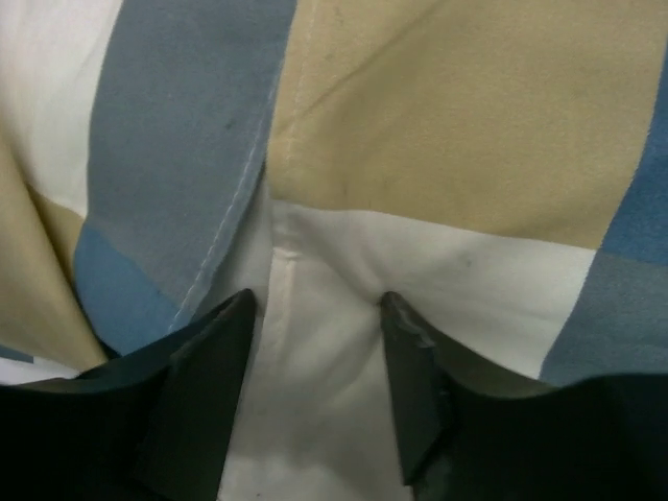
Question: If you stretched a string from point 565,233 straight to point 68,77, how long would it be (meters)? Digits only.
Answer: 0.189

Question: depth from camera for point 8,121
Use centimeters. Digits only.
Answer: 17.6

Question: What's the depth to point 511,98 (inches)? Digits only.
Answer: 4.5

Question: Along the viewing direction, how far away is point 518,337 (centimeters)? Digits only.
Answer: 12.2

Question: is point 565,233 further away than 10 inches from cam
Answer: no

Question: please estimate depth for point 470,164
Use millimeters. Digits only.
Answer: 119

